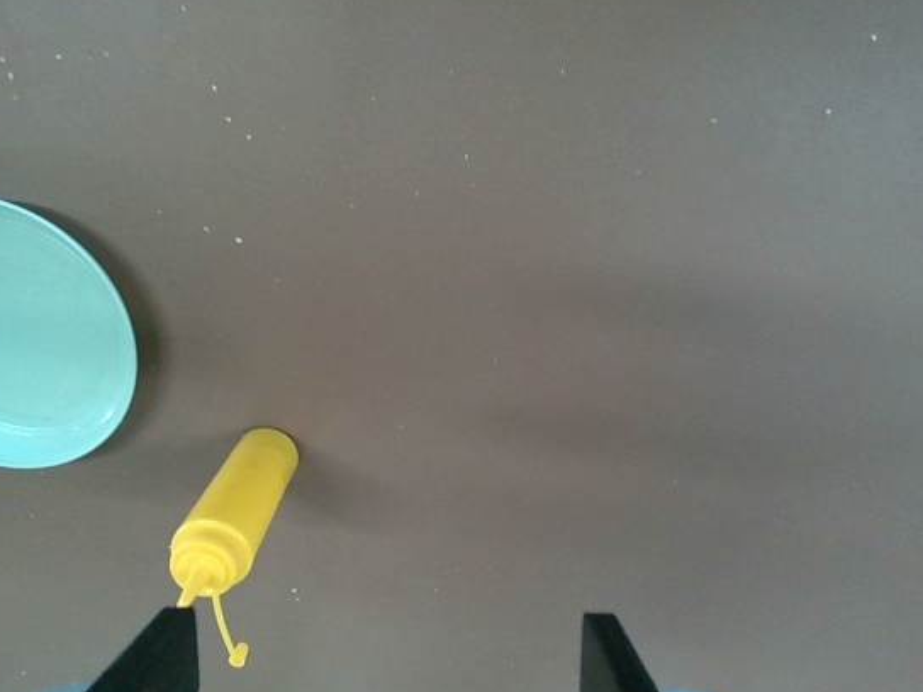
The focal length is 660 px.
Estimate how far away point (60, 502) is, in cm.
52.8
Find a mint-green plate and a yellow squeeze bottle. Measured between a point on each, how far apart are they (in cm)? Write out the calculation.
Mint-green plate: pixel (2, 326), depth ≈ 46.9 cm
Yellow squeeze bottle: pixel (234, 513), depth ≈ 39.1 cm
Offset across the image ≈ 22.7 cm
Depth offset = 46.9 - 39.1 = 7.8 cm
Distance = √(offset across the image² + depth offset²) = √(22.7² + 7.8²) = 24.0 cm
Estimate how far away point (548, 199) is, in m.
0.437
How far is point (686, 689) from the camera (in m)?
0.594
